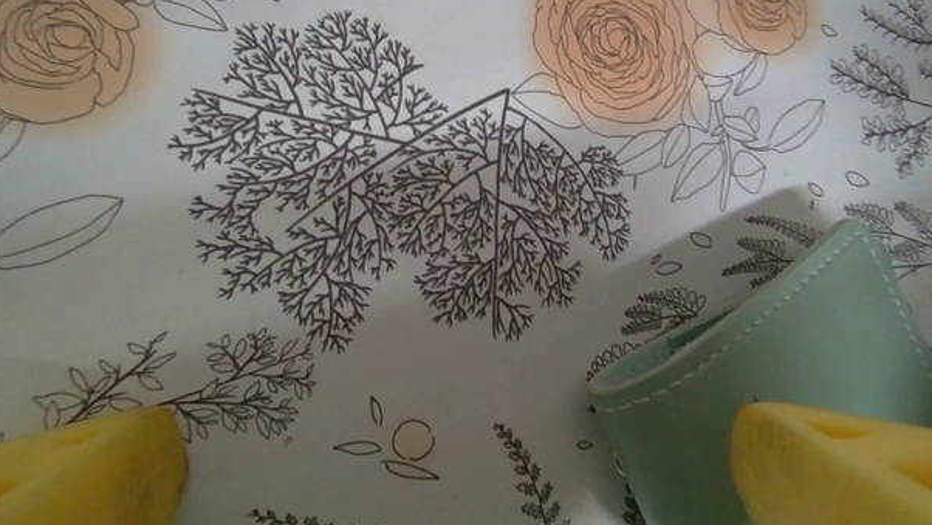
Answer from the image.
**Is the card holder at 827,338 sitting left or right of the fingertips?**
Right.

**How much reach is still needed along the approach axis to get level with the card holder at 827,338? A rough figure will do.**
2 cm.

